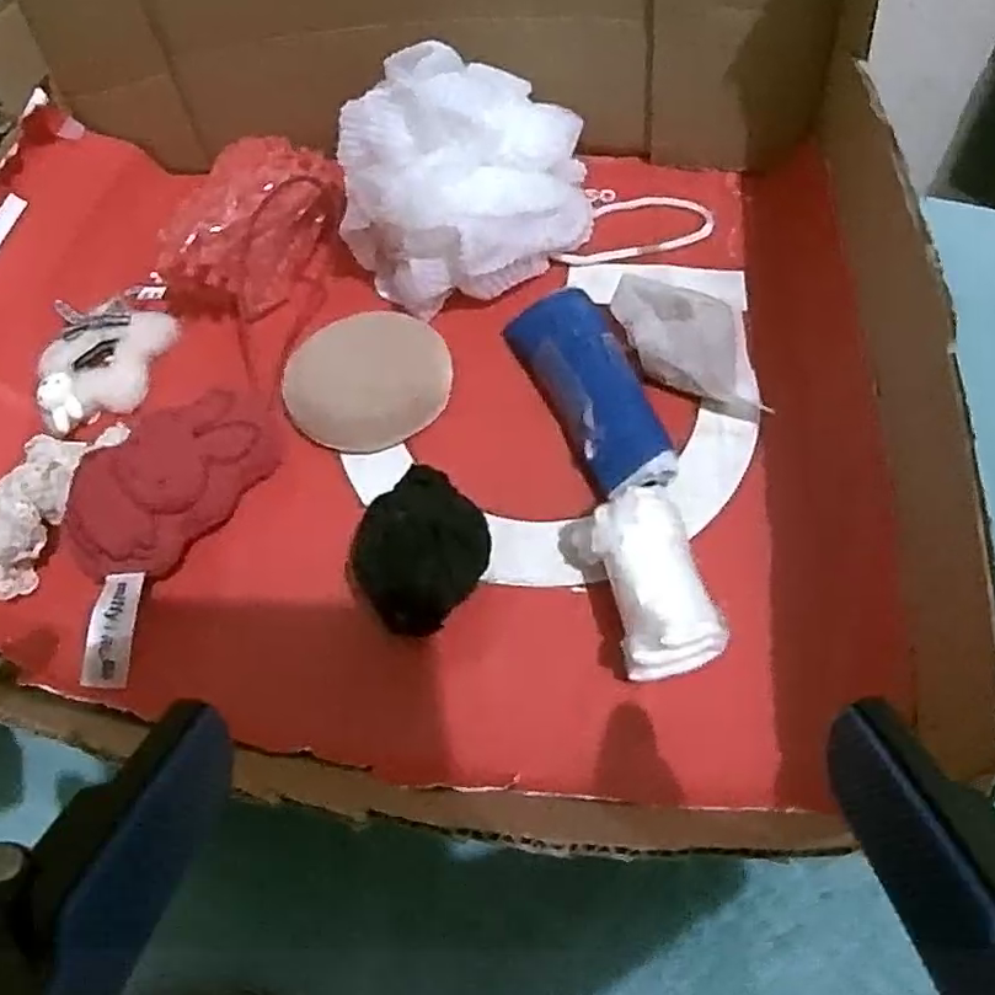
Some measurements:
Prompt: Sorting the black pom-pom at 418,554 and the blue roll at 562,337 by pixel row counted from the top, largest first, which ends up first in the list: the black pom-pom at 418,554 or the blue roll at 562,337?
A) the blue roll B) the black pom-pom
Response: B)

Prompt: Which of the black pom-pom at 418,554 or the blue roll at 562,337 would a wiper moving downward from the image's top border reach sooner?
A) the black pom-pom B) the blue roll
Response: B)

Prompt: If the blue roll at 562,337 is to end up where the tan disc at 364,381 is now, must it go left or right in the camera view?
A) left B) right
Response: A)

